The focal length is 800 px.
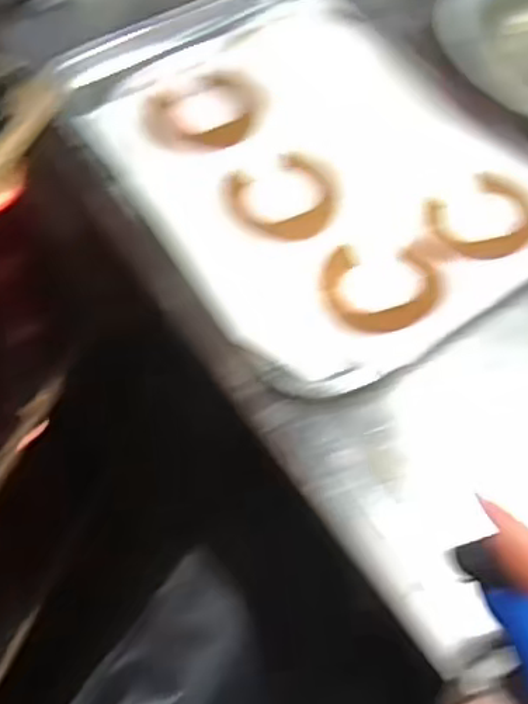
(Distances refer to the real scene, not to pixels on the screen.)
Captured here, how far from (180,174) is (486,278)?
214mm

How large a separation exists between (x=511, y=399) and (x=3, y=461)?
1.230 feet

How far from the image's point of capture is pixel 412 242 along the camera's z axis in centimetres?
52.0

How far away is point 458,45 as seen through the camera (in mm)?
570

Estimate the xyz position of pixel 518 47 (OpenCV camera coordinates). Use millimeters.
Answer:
(199, -237, 609)

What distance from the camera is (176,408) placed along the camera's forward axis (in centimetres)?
77.6

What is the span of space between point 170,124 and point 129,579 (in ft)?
1.376

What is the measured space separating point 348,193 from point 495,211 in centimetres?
9.8

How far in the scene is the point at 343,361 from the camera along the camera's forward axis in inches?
18.71

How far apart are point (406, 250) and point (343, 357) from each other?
0.091 meters

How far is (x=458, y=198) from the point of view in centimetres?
53.4

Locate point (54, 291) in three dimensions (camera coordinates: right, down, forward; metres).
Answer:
(-0.161, -0.047, 0.624)

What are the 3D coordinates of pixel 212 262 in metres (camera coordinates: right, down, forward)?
(-0.031, -0.057, 0.501)

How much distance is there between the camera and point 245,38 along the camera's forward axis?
0.628 m

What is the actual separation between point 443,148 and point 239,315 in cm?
20.2

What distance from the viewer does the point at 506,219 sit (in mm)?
516

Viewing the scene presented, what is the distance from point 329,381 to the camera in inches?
18.46

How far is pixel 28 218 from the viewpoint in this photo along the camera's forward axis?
1.944 ft
